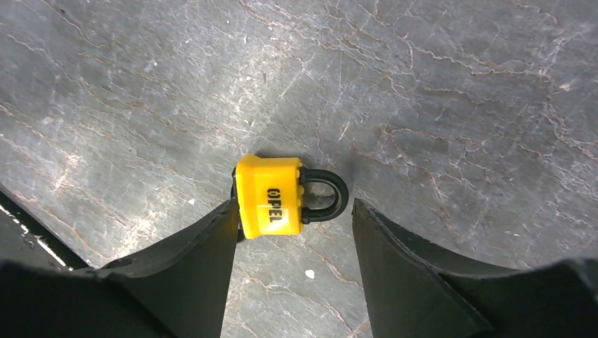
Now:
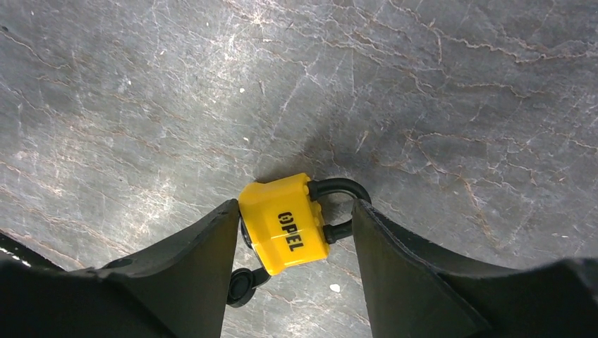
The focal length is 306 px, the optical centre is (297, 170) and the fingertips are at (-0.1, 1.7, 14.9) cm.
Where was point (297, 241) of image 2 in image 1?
[278, 215]
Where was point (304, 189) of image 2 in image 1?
[296, 172]
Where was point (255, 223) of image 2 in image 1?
[246, 191]
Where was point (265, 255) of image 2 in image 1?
[246, 219]
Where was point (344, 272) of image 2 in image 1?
[319, 258]
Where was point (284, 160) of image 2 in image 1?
[276, 143]
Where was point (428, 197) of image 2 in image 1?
[398, 187]
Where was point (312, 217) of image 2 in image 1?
[297, 198]
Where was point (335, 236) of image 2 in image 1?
[310, 218]
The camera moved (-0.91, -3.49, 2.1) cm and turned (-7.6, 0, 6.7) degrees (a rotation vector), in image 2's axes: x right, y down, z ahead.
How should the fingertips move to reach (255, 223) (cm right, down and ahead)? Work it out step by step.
Same point in image 1: (246, 191)
Lens distortion: small
Corrected for the turn = (246, 191) rotated by (7.6, 0, -6.7) degrees = (247, 156)
Disparity in y = 156 − 223 = -67 px
Pixels from centre = 156 − 170 = -14 px
Depth = (focal length × move down − pixels from centre × move ahead) / disparity = (306 × (-3.49) − (-14) × 2.1) / (-67) = (-1067.94 − (-29.4)) / (-67) = -1038.54 / (-67) = 15.5 cm
Right of the camera = (x − centre x) × depth / focal length = (255 − 297) × 15.5 / 306 = -2.1 cm
Down from the camera = (y − centre y) × depth / focal length = (223 − 170) × 15.5 / 306 = 2.7 cm
Offset = (right, down, depth) − fingertips = (-2.1, 2.7, 15.5) − (-0.1, 1.7, 14.9) = (-2.0, 1.0, 0.6) cm
Between the fingers? maybe
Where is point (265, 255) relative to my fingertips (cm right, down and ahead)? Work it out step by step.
Same point in image 1: (246, 219)
Lens distortion: small
Corrected for the turn = (246, 219) rotated by (7.6, 0, -6.7) degrees = (250, 184)
Disparity in y = 184 − 255 = -71 px
Pixels from centre = 184 − 170 = 14 px
Depth = (focal length × move down − pixels from centre × move ahead) / disparity = (306 × (-3.49) − 14 × 2.1) / (-71) = (-1067.94 − 29.4) / (-71) = -1097.34 / (-71) = 15.5 cm
Right of the camera = (x − centre x) × depth / focal length = (265 − 297) × 15.5 / 306 = -1.6 cm
Down from the camera = (y − centre y) × depth / focal length = (255 − 170) × 15.5 / 306 = 4.3 cm
Offset = (right, down, depth) − fingertips = (-1.6, 4.3, 15.5) − (-0.1, 1.7, 14.9) = (-1.5, 2.6, 0.6) cm
Between the fingers? no
